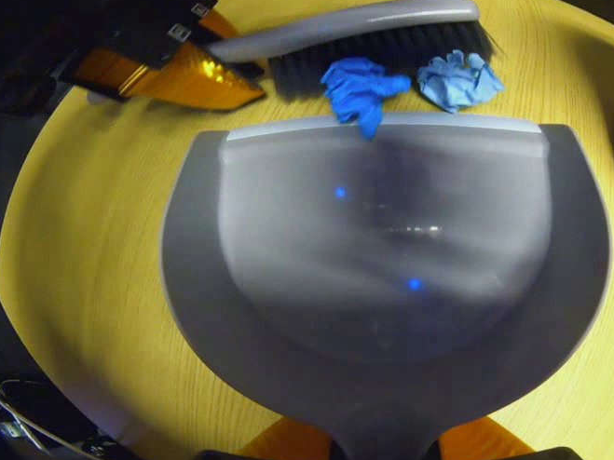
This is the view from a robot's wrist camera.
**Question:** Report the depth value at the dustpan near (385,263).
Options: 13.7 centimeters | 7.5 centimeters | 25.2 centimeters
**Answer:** 13.7 centimeters

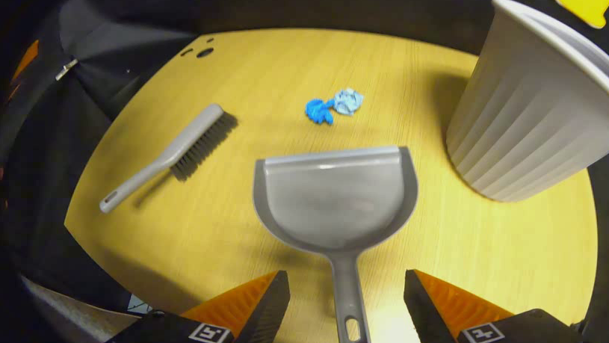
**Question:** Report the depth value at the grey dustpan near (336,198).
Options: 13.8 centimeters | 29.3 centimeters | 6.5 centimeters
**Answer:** 29.3 centimeters

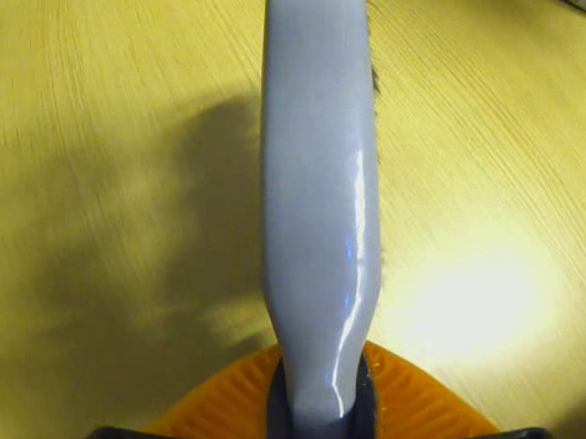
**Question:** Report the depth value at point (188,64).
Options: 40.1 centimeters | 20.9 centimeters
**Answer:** 20.9 centimeters

